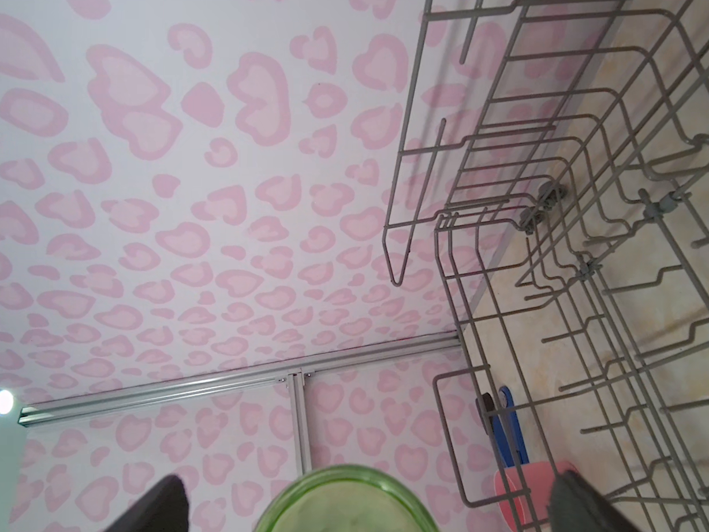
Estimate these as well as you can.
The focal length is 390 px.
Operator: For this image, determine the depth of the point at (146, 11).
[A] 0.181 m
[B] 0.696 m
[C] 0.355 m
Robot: [C]
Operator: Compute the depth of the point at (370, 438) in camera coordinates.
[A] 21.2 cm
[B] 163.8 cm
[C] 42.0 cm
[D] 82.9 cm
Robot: [D]
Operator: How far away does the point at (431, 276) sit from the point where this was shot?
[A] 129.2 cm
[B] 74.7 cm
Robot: [B]
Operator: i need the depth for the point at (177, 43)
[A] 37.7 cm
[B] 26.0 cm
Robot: [A]
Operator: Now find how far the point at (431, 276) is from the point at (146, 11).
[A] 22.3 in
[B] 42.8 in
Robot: [A]
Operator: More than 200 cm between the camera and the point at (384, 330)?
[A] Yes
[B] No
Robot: [B]
